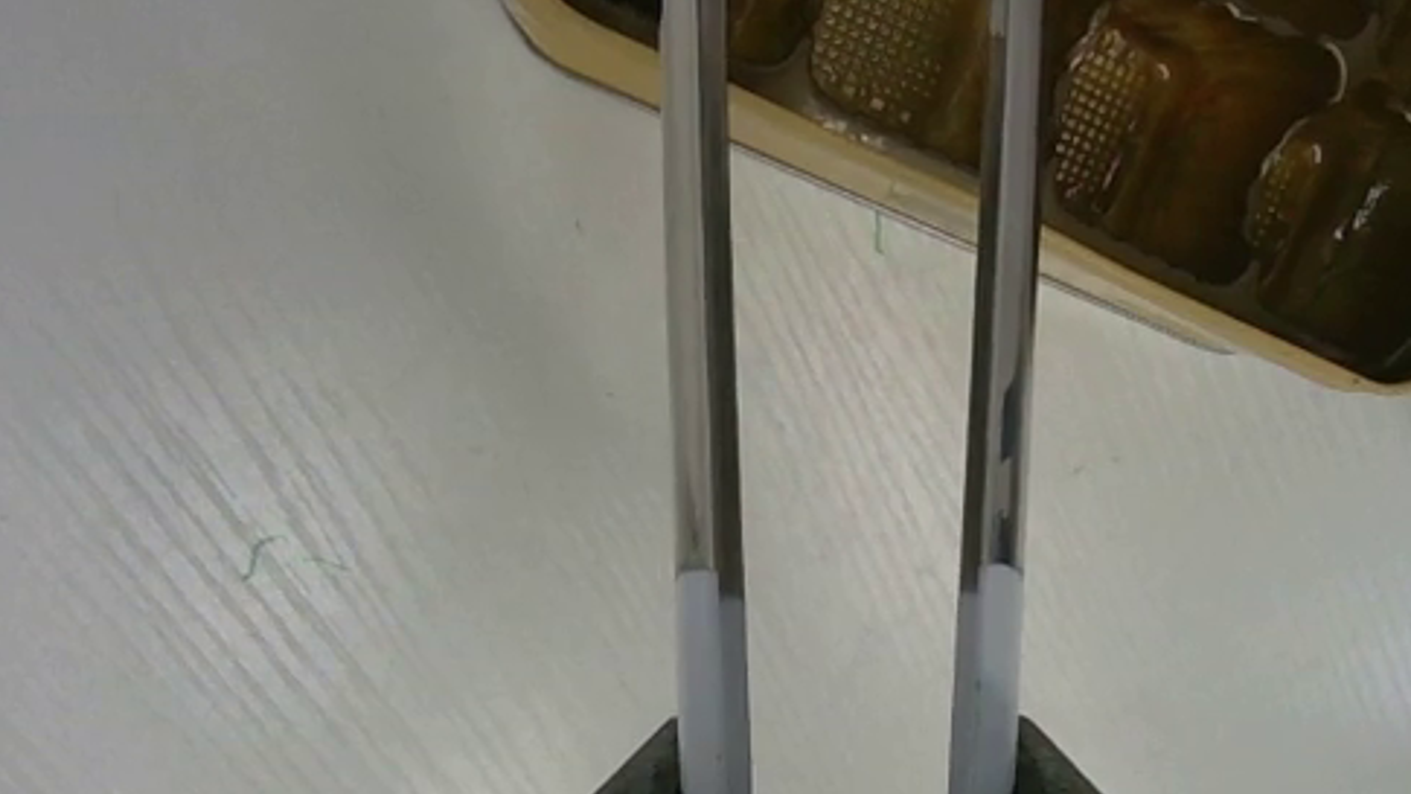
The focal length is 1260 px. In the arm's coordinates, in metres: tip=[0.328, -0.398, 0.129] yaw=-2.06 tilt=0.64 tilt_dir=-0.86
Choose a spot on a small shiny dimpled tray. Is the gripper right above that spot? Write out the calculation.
Small shiny dimpled tray: at (1330, 42)
Spot straight below the gripper: (704, 519)
Gap right in the picture ~ 0.098 m
Gap up in the picture ~ 0.086 m
Picture right, in the arm's axes = (cos(yaw), sin(yaw)) = (cos(-2.06), sin(-2.06)) = (-0.470, -0.883)
Picture up, in the arm's axes = (-sin(yaw), cos(yaw)) = (0.883, -0.470)
Move = gap right * picture right + gap up * picture up = 0.098 * (-0.470, -0.883) + 0.086 * (0.883, -0.470) = (0.030, -0.127) m
Target = tip + move = (0.328, -0.398) + (0.030, -0.127) = (0.358, -0.525) m
Distance to move = sqrt(0.030**2 + (-0.127)**2) = 0.130 m
Lined up (within 0.02 m)? 0.130 >= 0.02, so no
